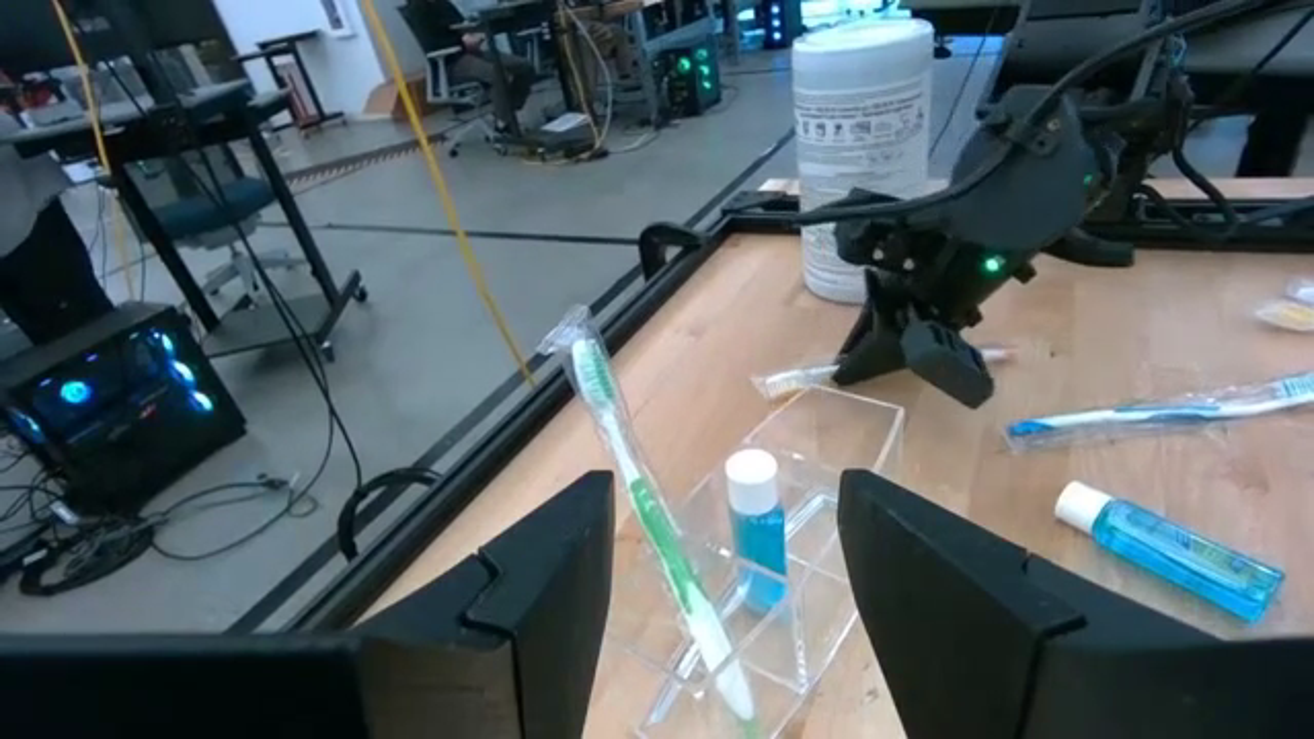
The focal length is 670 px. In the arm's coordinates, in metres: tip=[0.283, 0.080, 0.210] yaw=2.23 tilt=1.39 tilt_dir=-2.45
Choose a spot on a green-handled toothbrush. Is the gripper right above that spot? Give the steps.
Green-handled toothbrush: at (641, 510)
Spot straight below the gripper: below the picture
Gap right in the picture ≈ -0.037 m
Gap up in the picture ≈ 0.131 m
Picture right, in the arm's axes = (cos(yaw), sin(yaw)) = (cos(2.23), sin(2.23)) = (-0.612, 0.790)
Picture up, in the arm's axes = (-sin(yaw), cos(yaw)) = (-0.790, -0.612)
Move = gap right * picture right + gap up * picture up = -0.037 * (-0.612, 0.790) + 0.131 * (-0.790, -0.612) = (-0.081, -0.109) m
Goal = tip + move = (0.283, 0.080) + (-0.081, -0.109) = (0.202, -0.029) m
Distance to move = sqrt((-0.081)^2 + (-0.109)^2) = 0.136 m
Lined up (within 0.02 m)? 0.136 >= 0.02, so no
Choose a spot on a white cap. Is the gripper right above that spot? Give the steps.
White cap: at (752, 479)
Spot straight below the gripper: below the picture
Gap right in the picture ≈ 0.011 m
Gap up in the picture ≈ 0.138 m
Picture right, in the arm's axes = (cos(yaw), sin(yaw)) = (cos(2.23), sin(2.23)) = (-0.612, 0.790)
Picture up, in the arm's axes = (-sin(yaw), cos(yaw)) = (-0.790, -0.612)
Move = gap right * picture right + gap up * picture up = 0.011 * (-0.612, 0.790) + 0.138 * (-0.790, -0.612) = (-0.116, -0.076) m
Goal = tip + move = (0.283, 0.080) + (-0.116, -0.076) = (0.167, 0.004) m
Distance to move = sqrt((-0.116)^2 + (-0.076)^2) = 0.139 m
Lined up (within 0.02 m)? 0.139 >= 0.02, so no
